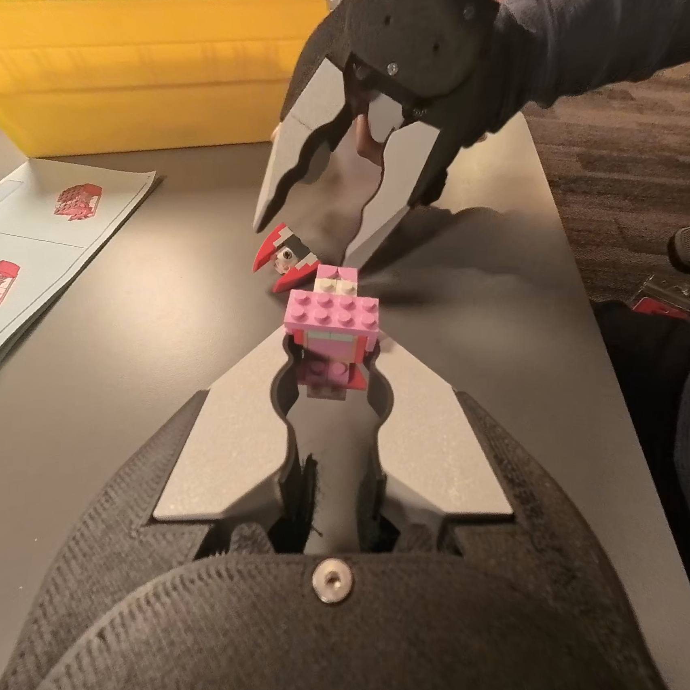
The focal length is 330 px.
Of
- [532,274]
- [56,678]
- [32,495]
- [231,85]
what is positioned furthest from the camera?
[231,85]

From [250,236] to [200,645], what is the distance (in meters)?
0.246

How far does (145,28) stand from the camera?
23.3cm

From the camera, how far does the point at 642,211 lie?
142.6 centimetres

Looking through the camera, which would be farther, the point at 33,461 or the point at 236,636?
the point at 33,461

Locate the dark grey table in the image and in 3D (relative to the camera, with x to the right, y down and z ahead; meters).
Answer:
(117, 349), at (-0.134, 0.003, 0.189)

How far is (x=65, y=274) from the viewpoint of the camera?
217 millimetres

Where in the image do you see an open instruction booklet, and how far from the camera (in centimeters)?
(32,240), 23.5 centimeters

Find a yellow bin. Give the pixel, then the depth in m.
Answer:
(138,68), 0.252 m

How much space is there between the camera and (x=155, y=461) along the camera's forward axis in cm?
7.1

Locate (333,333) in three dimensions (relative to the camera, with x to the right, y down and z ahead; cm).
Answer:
(-0.4, -0.4, 11.2)

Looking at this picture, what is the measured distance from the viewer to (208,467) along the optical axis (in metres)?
0.070

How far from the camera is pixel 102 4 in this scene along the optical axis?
219 millimetres

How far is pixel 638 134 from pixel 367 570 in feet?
8.447

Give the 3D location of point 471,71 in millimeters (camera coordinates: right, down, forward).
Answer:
(65, -141, 177)

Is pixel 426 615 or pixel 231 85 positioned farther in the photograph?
pixel 231 85

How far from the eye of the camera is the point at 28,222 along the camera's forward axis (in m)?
0.245

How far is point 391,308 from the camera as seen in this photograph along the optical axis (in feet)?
0.707

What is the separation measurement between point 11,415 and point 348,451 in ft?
0.577

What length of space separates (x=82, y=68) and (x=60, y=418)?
0.259 metres
